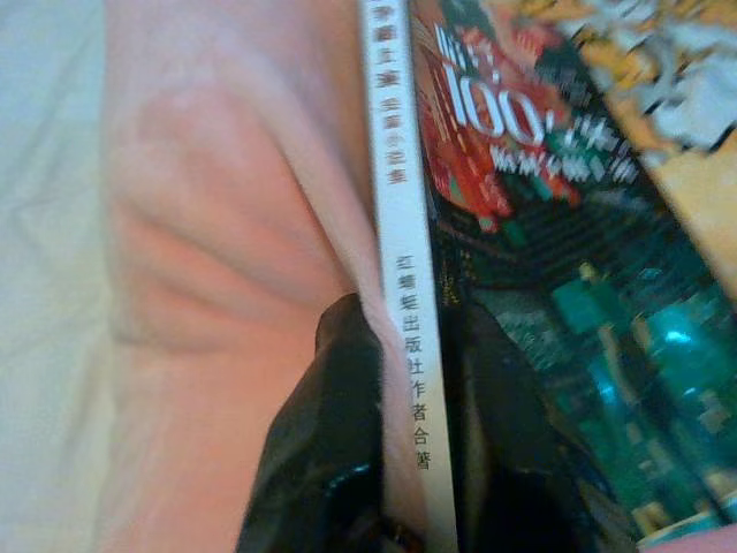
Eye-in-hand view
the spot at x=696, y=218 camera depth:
15.5 centimeters
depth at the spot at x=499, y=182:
14.1 centimeters
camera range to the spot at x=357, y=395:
6.2 centimeters
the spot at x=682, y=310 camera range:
13.6 centimeters
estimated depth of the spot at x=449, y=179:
12.9 centimeters
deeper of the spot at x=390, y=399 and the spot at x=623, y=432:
The spot at x=623, y=432
